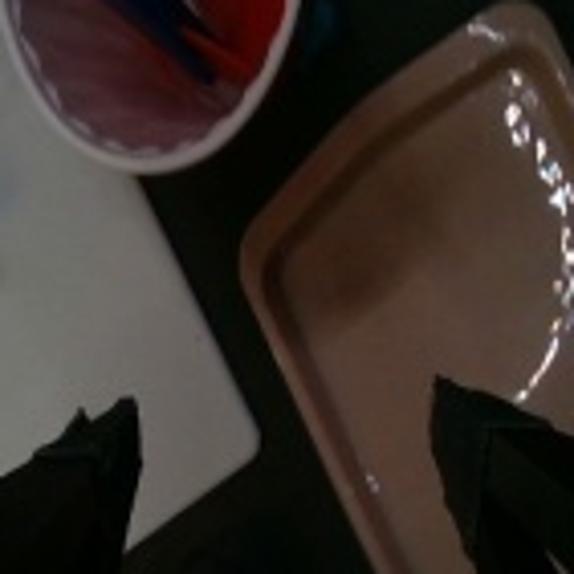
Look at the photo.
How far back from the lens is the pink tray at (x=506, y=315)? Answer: 28.9 cm
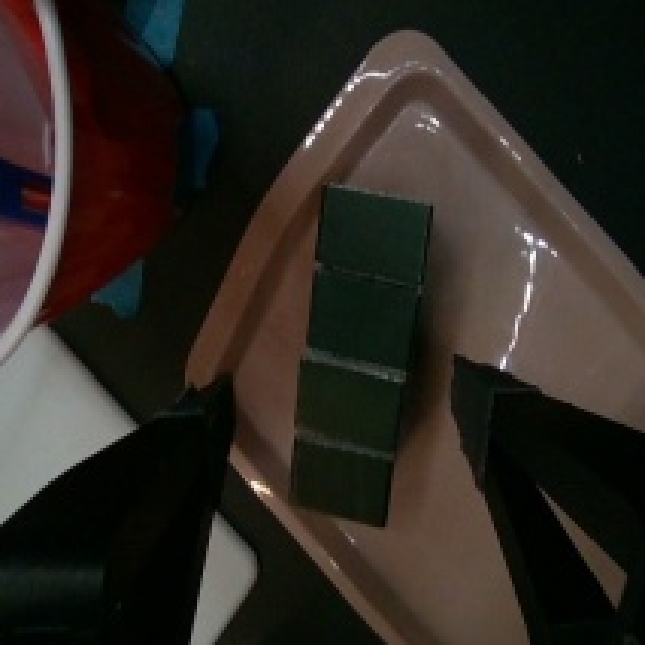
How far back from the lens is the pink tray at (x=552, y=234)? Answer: 18.4 cm
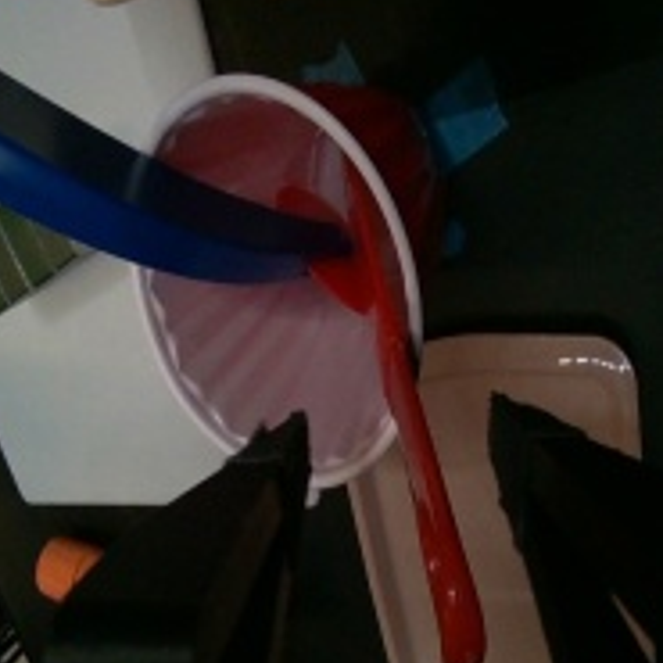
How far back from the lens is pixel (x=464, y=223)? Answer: 25.9 cm
